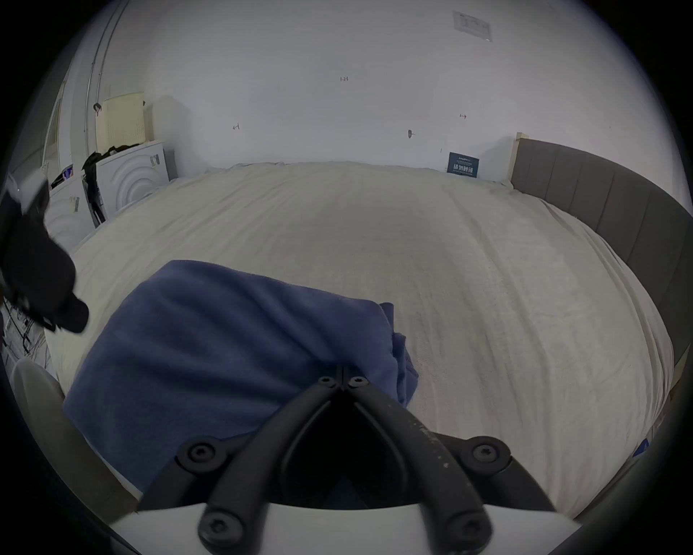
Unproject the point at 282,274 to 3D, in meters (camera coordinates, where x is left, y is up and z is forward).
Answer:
(0.062, 0.004, 0.193)

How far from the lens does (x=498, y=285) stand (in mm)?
187

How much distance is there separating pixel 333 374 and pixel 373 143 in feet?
3.57

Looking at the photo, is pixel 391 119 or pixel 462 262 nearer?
pixel 462 262

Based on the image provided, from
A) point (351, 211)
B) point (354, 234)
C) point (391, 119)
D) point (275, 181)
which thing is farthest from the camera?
point (391, 119)

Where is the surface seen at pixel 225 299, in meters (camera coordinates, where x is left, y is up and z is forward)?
(0.069, -0.012, 0.104)

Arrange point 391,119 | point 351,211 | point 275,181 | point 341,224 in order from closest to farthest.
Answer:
point 341,224, point 351,211, point 275,181, point 391,119

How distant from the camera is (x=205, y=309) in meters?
0.10

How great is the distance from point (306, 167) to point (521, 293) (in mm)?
803

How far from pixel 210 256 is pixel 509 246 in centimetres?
42.2

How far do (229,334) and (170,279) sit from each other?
2.21 inches

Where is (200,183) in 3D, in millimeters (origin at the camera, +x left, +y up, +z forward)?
(593, 384, 639)

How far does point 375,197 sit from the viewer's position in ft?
1.24

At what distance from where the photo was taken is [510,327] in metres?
0.14

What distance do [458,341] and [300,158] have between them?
114.7cm

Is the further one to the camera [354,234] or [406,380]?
[354,234]

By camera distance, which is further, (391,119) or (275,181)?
(391,119)

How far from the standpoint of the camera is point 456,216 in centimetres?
32.3

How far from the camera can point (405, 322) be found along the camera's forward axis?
0.510 ft

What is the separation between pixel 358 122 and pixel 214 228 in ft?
3.07

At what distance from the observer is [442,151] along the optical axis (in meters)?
0.85

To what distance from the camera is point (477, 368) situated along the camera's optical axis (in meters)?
0.12

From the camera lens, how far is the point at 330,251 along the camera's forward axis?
22.6 centimetres
